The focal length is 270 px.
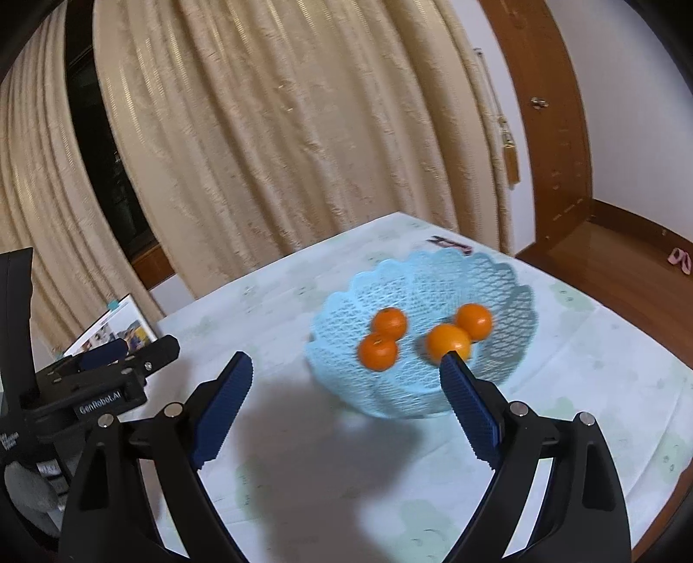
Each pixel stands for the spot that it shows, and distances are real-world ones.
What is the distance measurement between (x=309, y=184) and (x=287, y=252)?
0.214 metres

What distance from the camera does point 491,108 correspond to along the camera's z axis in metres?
0.678

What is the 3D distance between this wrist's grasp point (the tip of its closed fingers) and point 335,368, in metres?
0.115

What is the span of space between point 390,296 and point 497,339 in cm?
14.0

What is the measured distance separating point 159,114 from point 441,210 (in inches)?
37.22

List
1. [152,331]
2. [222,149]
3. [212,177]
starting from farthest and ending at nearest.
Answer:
[222,149], [212,177], [152,331]

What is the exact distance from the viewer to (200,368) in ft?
1.192

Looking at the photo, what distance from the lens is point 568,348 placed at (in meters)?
0.181

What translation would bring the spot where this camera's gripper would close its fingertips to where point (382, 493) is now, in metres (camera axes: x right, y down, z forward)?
(0.028, 0.121, 0.022)

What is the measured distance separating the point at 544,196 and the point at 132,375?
5.851 ft

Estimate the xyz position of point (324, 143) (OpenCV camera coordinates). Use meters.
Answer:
(-0.050, -0.374, 0.639)

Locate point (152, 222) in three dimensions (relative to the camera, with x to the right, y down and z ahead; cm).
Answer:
(-51.9, -16.7, 57.4)

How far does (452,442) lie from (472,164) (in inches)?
34.92

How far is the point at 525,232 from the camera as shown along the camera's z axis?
1221 mm

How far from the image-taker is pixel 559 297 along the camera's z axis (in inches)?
9.16

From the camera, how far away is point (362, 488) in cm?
16.0

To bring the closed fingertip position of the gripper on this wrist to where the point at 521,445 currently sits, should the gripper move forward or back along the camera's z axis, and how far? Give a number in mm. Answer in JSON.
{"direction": "back", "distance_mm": 79}

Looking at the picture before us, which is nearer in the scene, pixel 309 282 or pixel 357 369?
pixel 357 369

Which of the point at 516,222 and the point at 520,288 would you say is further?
the point at 516,222

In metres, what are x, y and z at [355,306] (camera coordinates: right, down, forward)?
(0.014, 0.027, 0.310)

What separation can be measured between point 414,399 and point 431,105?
906mm

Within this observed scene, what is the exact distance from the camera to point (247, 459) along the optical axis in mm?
208

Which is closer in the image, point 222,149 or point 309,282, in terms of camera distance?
point 309,282

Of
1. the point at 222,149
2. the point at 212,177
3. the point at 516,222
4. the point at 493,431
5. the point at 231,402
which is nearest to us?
the point at 493,431

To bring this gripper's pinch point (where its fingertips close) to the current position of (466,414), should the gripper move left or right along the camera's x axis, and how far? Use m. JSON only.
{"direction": "right", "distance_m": 0.043}

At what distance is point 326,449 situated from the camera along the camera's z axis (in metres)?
0.200

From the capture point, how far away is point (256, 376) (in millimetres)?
311
